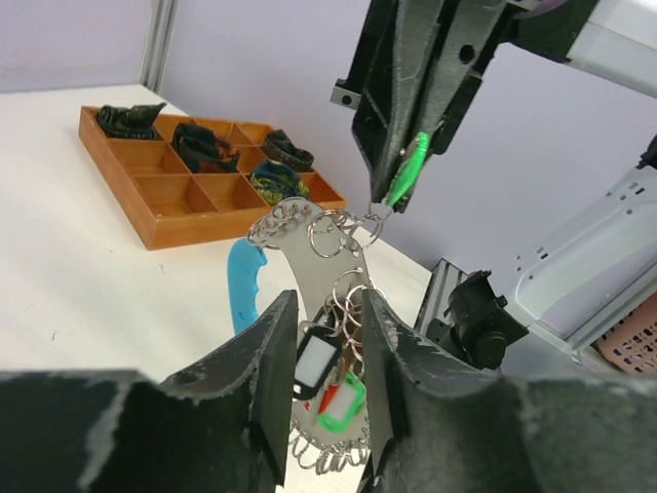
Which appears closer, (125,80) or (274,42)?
(274,42)

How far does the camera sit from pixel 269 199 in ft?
1.97

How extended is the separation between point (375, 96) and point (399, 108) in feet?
0.14

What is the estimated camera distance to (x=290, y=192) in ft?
2.09

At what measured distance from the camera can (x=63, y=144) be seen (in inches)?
22.17

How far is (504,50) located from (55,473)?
741 millimetres

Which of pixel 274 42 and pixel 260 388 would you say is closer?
pixel 260 388

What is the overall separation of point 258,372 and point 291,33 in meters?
0.78

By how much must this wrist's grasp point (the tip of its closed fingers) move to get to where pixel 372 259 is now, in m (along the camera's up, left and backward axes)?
(-0.004, -0.067, -0.546)

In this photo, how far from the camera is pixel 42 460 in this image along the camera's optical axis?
1.16 inches

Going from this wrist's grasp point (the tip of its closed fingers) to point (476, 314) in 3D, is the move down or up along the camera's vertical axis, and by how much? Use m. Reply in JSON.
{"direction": "down", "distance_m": 0.059}

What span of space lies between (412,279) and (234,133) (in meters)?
0.42

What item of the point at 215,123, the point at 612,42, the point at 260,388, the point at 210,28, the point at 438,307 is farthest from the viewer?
the point at 210,28

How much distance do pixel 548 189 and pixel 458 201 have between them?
153 mm

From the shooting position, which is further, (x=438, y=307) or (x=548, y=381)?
(x=438, y=307)

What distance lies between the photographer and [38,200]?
46.5 cm

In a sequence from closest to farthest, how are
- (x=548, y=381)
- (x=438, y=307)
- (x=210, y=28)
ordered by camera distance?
(x=548, y=381)
(x=438, y=307)
(x=210, y=28)

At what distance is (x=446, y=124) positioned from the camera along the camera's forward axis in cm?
23.0

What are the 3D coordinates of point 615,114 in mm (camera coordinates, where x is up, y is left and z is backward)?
(203, -434, -613)

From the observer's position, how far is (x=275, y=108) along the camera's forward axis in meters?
0.80

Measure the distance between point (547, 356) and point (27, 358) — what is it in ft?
2.44

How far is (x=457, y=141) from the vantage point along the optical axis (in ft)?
2.32

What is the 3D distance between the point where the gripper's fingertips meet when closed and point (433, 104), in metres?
0.10

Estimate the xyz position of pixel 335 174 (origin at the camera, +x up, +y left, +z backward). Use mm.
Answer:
(145, -1, -813)

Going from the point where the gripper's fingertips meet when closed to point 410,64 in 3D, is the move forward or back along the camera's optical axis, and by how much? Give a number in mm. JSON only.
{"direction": "forward", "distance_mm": 35}

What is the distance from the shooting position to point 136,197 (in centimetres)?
48.4

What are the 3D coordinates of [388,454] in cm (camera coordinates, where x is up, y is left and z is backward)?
(-4.2, -1.1, -8.1)
